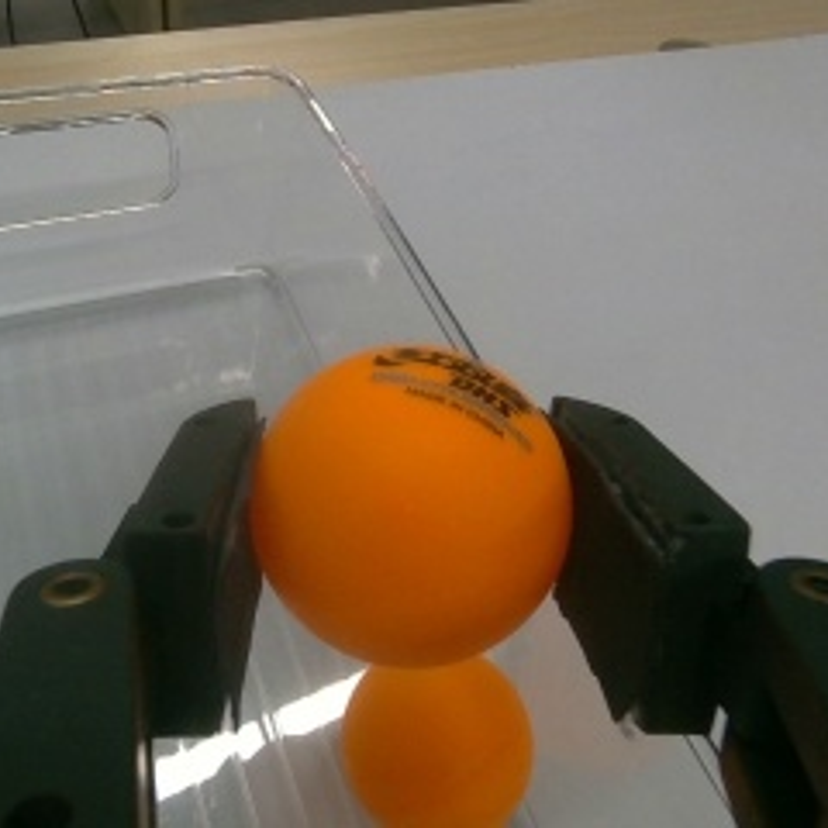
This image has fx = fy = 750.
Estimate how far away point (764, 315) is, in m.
0.292
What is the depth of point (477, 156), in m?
0.332
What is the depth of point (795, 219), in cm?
33.2
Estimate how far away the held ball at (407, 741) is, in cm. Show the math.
Actual size ≈ 4.0 cm
Endpoints: (339, 741), (529, 741)
Size in pixels = 529 − 339 = 190 px
Depth = focal length × actual size / size in pixels = 750 × 4.0 / 190 = 15.8 cm
